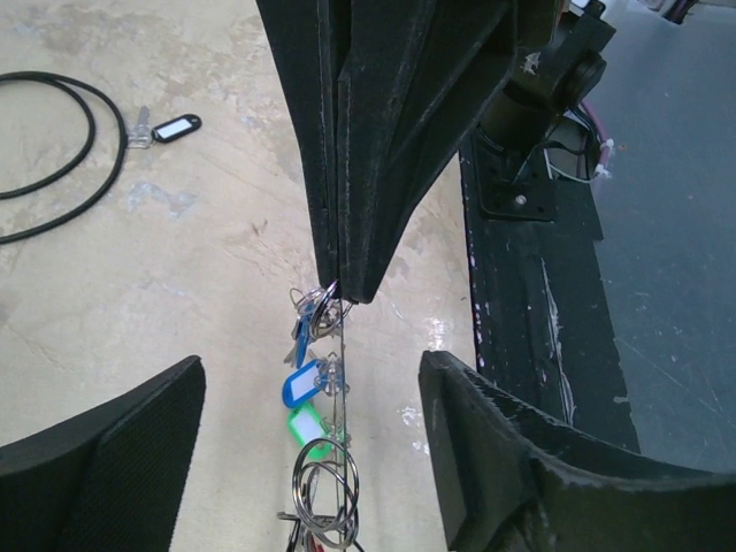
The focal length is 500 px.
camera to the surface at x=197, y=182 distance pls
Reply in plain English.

Around 42.2 cm.

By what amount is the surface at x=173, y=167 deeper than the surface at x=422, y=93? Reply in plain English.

31.6 cm farther.

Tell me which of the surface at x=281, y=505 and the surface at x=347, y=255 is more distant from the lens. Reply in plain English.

My answer is the surface at x=281, y=505.

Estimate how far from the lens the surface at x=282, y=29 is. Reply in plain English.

The camera is 9.6 cm from the surface at x=282, y=29.

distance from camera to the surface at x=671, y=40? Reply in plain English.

About 63.0 cm from the camera.

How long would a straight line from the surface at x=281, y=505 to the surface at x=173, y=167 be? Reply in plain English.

Around 29.2 cm, point to point.

